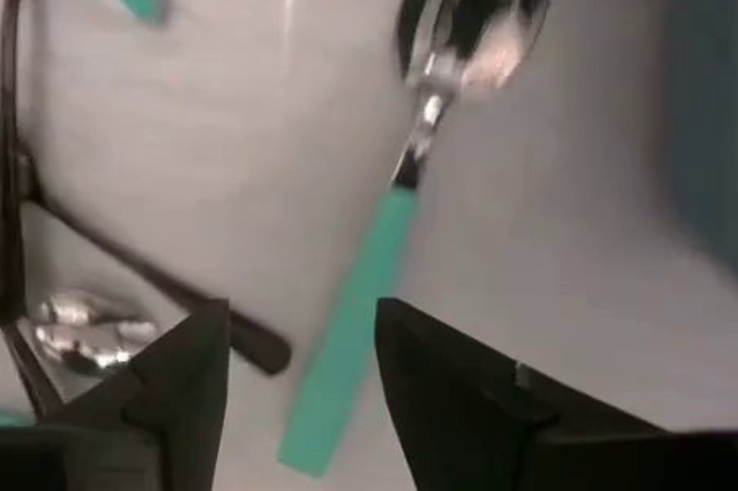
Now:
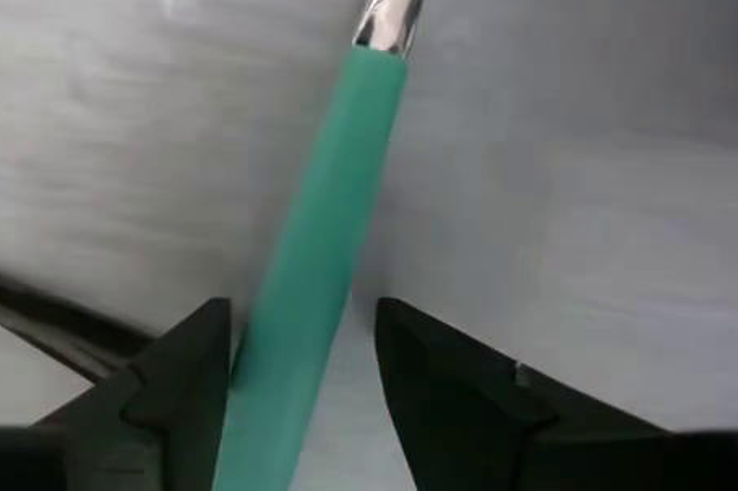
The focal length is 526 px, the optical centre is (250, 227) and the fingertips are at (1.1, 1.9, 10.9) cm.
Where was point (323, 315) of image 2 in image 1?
[362, 323]
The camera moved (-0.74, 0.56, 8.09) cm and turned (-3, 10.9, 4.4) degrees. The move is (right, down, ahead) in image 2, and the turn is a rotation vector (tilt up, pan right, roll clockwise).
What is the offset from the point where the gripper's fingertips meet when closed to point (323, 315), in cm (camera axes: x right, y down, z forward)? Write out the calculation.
Same point in image 1: (362, 323)
Lens distortion: small
Corrected for the turn = (362, 323) rotated by (3, -10.9, -4.4) degrees = (266, 288)
Parallax in x = 266 - 323 = -57 px
Pixels from centre = 266 - 250 = 16 px
Depth = (focal length * move right - pixels from centre * move ahead) / parallax = (526 * (-0.74) - 16 * 8.09) / (-57) = (-389.24 - 129.44) / (-57) = -518.68 / (-57) = 9.1 cm
Right of the camera = (x - centre x) * depth / focal length = (323 - 250) * 9.1 / 526 = 1.3 cm
Down from the camera = (y - centre y) * depth / focal length = (315 - 227) * 9.1 / 526 = 1.5 cm
Offset = (right, down, depth) - fingertips = (1.3, 1.5, 9.1) - (1.1, 1.9, 10.9) = (0.2, -0.4, -1.8) cm
Would closing now pinch that exact spot? yes
